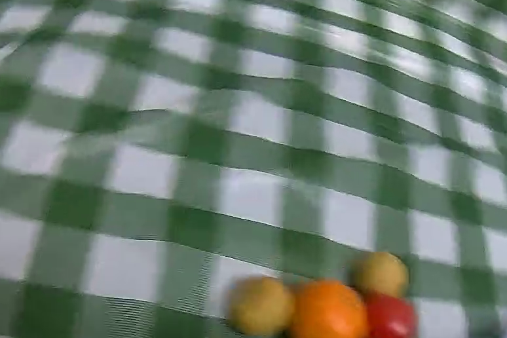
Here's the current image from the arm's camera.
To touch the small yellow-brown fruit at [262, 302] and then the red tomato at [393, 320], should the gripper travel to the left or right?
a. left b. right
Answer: b
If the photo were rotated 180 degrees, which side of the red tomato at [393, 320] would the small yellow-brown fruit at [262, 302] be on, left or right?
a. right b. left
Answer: a
